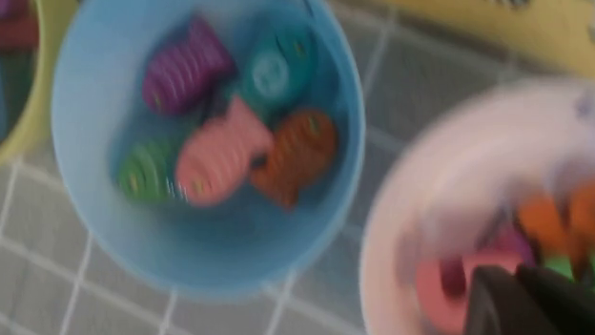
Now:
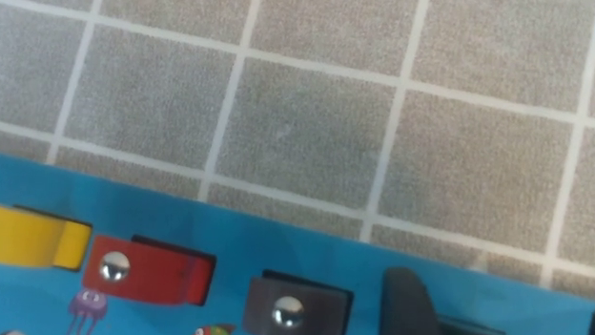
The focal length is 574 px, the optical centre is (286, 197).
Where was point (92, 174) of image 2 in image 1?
out of view
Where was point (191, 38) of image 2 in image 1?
out of view
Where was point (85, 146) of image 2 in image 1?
out of view
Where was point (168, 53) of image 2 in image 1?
out of view
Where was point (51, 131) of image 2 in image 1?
out of view
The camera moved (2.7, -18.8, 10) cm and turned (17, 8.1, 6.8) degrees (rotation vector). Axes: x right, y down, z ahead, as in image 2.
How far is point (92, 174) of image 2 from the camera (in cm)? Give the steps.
In image 1: out of view, so can't triangulate
Depth by eye ≈ 17.9 cm
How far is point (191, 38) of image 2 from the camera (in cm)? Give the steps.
In image 1: out of view, so can't triangulate
Depth by eye ≈ 18.3 cm
